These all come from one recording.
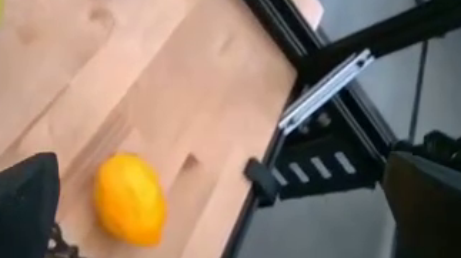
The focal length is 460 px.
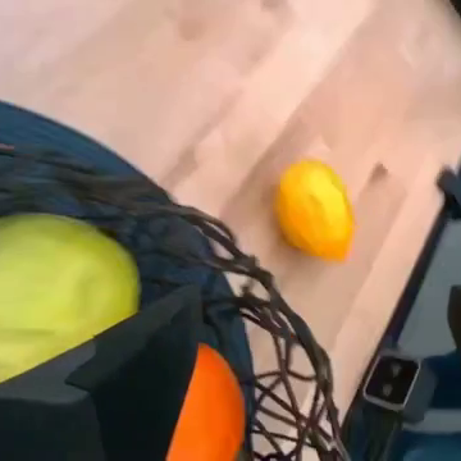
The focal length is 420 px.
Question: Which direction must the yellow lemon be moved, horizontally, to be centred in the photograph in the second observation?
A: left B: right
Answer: A

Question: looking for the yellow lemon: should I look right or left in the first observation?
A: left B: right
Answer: A

